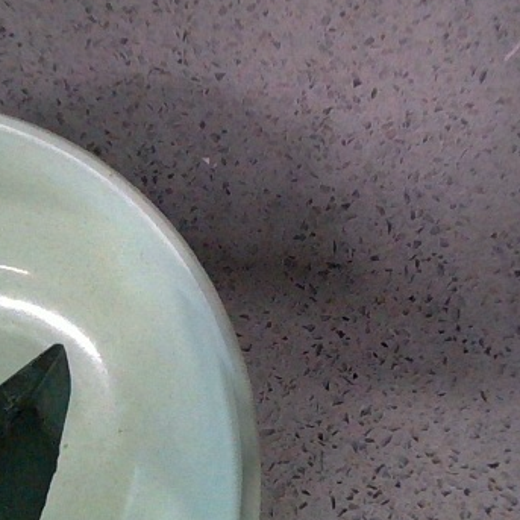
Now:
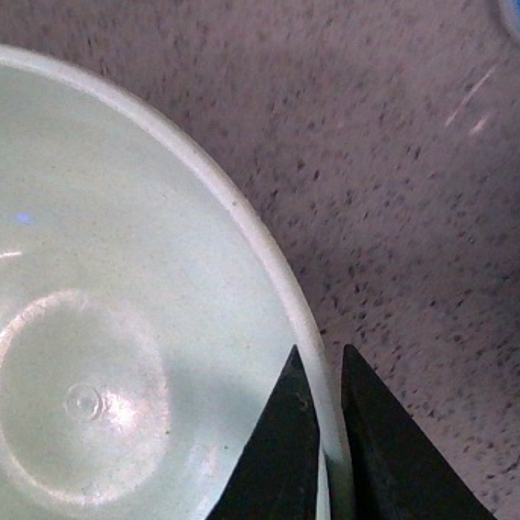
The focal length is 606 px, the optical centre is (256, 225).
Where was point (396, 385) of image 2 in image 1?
[452, 319]
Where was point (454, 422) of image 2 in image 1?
[511, 360]
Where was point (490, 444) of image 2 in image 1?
out of view
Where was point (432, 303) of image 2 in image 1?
[493, 235]
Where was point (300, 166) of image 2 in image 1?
[357, 83]
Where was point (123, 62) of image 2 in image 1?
out of view
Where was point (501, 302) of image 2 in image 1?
out of view
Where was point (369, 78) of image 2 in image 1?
out of view
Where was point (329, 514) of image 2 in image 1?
on the gripper
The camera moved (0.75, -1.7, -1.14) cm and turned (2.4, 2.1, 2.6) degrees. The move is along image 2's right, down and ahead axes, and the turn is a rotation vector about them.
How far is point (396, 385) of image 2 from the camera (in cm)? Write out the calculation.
Match in image 1: (452, 319)
Lens distortion: small
With the camera's turn undone = (452, 319) rotated by (-2.4, -2.1, -2.6) degrees = (434, 335)
Parallax in y = 335 − 385 = -50 px
Pixels from centre = 335 − 225 = 110 px
Depth = (focal length × move down − pixels from centre × move ahead) / parallax = (606 × (-1.7) − 110 × (-1.14)) / (-50) = (-1030.2 − (-125.4)) / (-50) = -904.8 / (-50) = 18.1 cm
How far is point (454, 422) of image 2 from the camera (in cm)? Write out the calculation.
Match in image 1: (511, 360)
Lens distortion: small
With the camera's turn undone = (511, 360) rotated by (-2.4, -2.1, -2.6) degrees = (494, 373)
Parallax in y = 373 − 422 = -49 px
Pixels from centre = 373 − 225 = 148 px
Depth = (focal length × move down − pixels from centre × move ahead) / parallax = (606 × (-1.7) − 148 × (-1.14)) / (-49) = (-1030.2 − (-168.72)) / (-49) = -861.48 / (-49) = 17.6 cm
